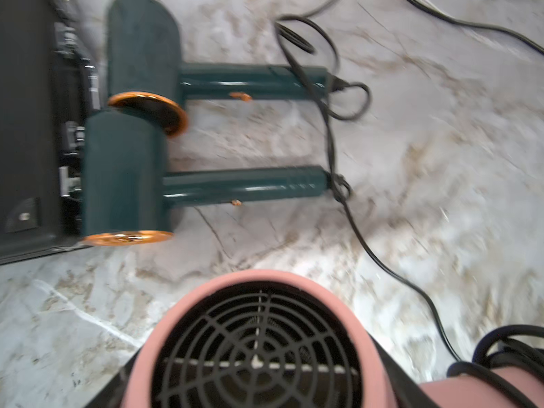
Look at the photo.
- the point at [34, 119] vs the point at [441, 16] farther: the point at [441, 16]
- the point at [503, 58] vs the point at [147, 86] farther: the point at [503, 58]
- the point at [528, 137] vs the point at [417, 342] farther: the point at [528, 137]
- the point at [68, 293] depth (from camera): 0.22 metres
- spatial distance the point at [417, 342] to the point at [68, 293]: 0.38 metres
